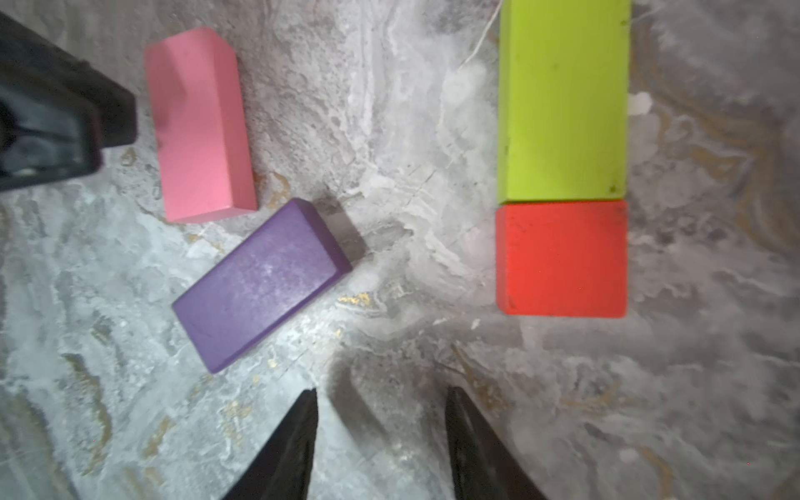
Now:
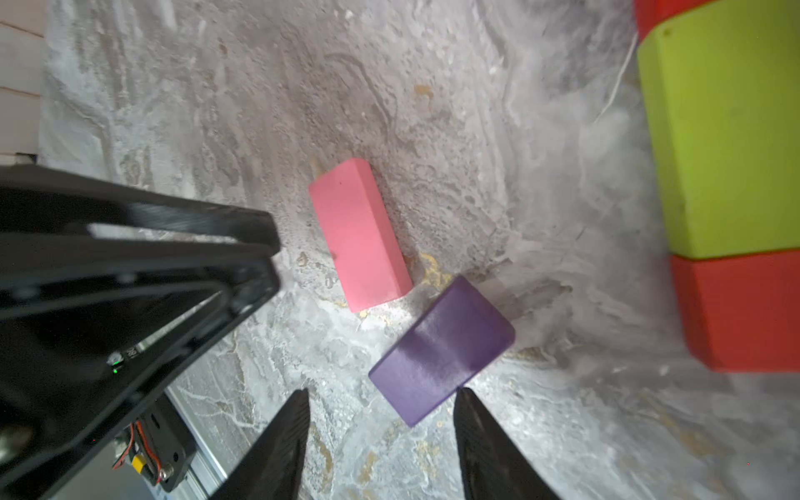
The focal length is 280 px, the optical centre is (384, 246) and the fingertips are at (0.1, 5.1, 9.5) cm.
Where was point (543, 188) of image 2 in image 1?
[406, 124]
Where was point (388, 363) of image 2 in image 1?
[199, 290]
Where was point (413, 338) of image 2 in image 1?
[235, 259]
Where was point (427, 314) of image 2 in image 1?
[256, 233]
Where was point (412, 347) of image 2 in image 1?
[231, 270]
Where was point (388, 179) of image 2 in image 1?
[255, 79]
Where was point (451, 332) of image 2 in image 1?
[278, 255]
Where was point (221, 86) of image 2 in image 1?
out of view
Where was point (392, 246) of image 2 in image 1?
[239, 152]
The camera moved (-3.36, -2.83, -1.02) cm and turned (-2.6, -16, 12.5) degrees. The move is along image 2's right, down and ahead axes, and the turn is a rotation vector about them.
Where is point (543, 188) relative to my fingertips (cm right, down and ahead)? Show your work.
In image 1: (406, 124)
Lens distortion: small
With the camera's turn undone = (406, 124) rotated by (2.6, 16, -12.5) degrees = (458, 91)
Parallax in y = 91 - 188 = -97 px
Pixels from centre = 91 - 246 = -155 px
Depth = (focal length * move down - pixels from centre * move ahead) / parallax = (280 * (-2.83) - (-155) * (-1.02)) / (-97) = (-792.4 - 158.1) / (-97) = -950.5 / (-97) = 9.8 cm
Right of the camera = (x - centre x) * depth / focal length = (543 - 384) * 9.8 / 280 = 5.6 cm
Down from the camera = (y - centre y) * depth / focal length = (188 - 246) * 9.8 / 280 = -2.0 cm
From the fingertips = (right, down, depth) - fingertips = (5.6, -2.0, 9.8) - (0.1, 5.1, 9.5) = (5.5, -7.1, 0.3) cm
Between the fingers? no
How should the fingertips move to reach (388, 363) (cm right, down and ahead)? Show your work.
In image 1: (199, 290)
Lens distortion: small
With the camera's turn undone = (199, 290) rotated by (2.6, 16, -12.5) degrees = (307, 299)
Parallax in x = 307 - 388 = -81 px
Pixels from centre = 307 - 384 = -77 px
Depth = (focal length * move right - pixels from centre * move ahead) / parallax = (280 * (-3.36) - (-77) * (-1.02)) / (-81) = (-940.8 - 78.54) / (-81) = -1019.34 / (-81) = 12.6 cm
Right of the camera: about 0.2 cm
Down from the camera: about 4.9 cm
From the fingertips = (right, down, depth) - fingertips = (0.2, 4.9, 12.6) - (0.1, 5.1, 9.5) = (0.1, -0.2, 3.1) cm
Between the fingers? no
